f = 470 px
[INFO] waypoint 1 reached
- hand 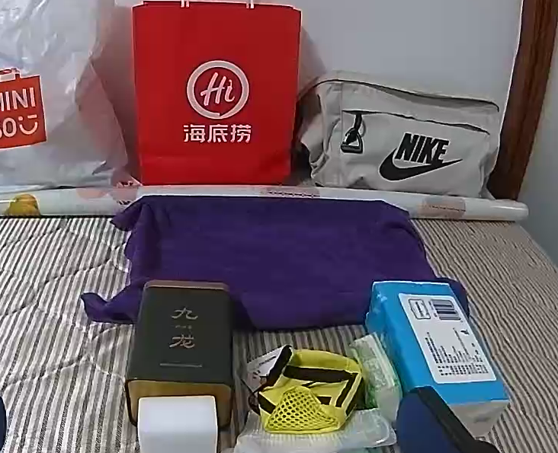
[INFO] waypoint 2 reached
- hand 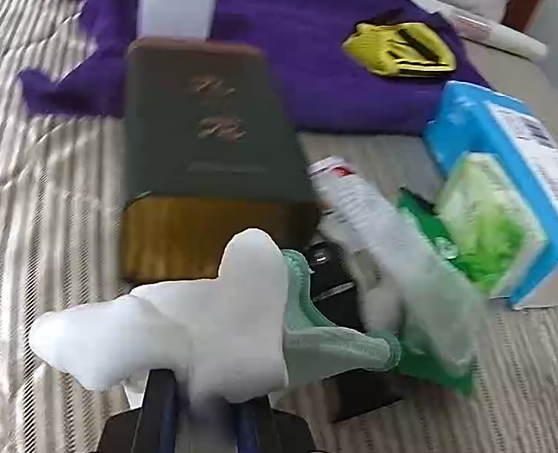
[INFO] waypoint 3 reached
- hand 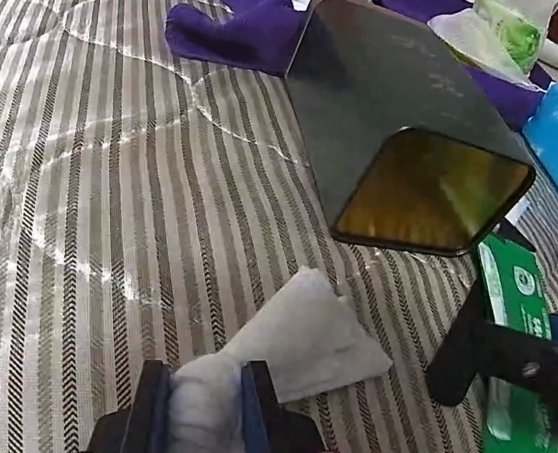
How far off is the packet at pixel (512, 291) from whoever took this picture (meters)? 0.206 meters
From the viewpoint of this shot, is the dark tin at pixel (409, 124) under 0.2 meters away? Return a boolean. true
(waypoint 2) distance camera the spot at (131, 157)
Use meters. 0.171 meters
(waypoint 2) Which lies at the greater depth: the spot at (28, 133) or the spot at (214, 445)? the spot at (28, 133)
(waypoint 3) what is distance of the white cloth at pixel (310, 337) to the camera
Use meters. 0.148 meters
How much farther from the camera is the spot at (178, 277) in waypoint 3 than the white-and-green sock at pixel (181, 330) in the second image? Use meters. 0.051 meters
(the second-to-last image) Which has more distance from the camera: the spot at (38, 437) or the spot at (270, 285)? the spot at (38, 437)
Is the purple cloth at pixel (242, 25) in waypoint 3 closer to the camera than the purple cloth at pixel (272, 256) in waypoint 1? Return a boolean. true
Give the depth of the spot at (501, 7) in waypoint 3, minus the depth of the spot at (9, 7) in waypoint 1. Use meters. -0.103 meters
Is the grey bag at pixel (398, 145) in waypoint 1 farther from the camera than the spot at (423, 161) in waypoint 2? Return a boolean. true
